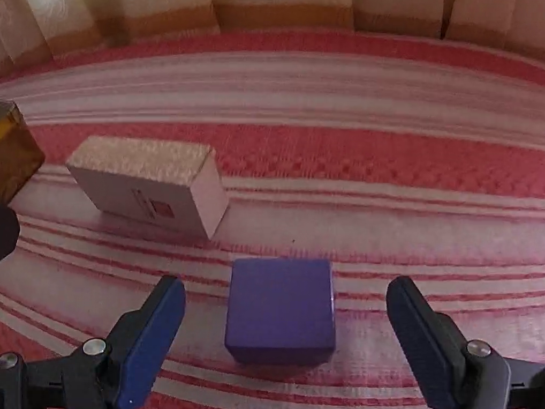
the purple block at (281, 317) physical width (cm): 3.9
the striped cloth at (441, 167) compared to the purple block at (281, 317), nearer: purple block
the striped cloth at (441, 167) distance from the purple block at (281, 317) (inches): 5.4
